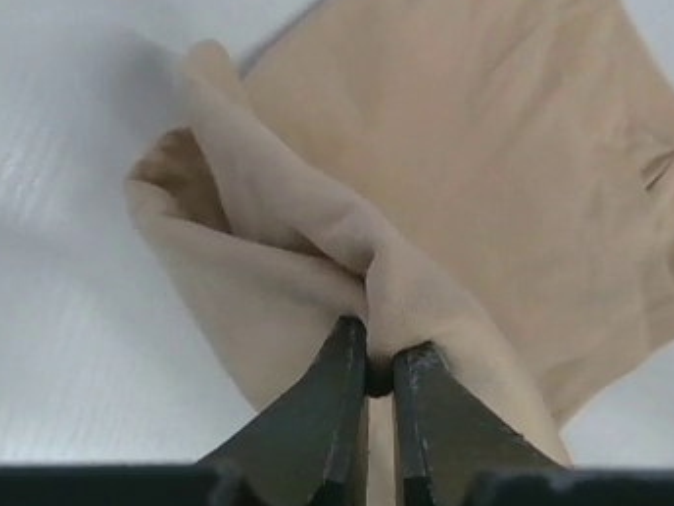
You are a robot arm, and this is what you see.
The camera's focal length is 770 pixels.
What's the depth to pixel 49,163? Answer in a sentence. Pixel 49,163 is at a depth of 0.280 metres.
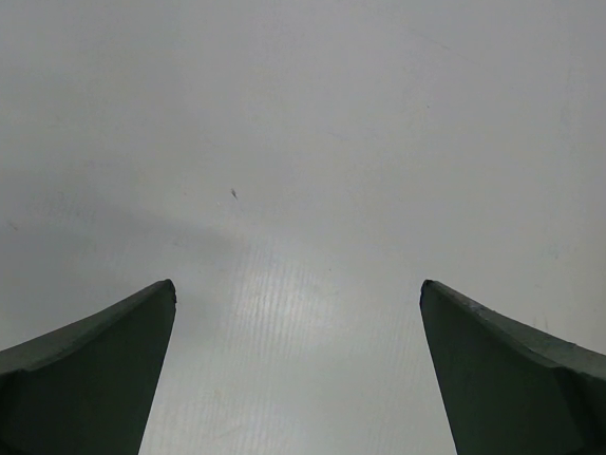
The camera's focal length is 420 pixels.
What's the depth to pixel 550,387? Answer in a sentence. Pixel 550,387 is at a depth of 0.071 metres.
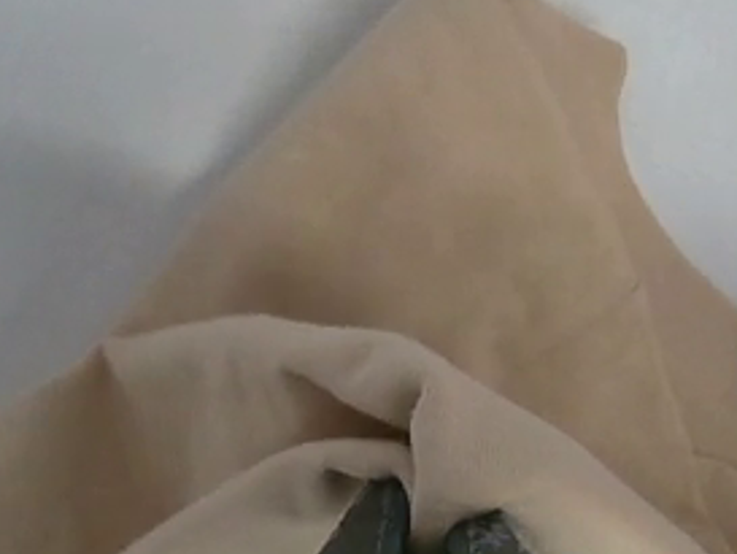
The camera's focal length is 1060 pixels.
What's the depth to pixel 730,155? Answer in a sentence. Pixel 730,155 is at a depth of 0.275 metres.
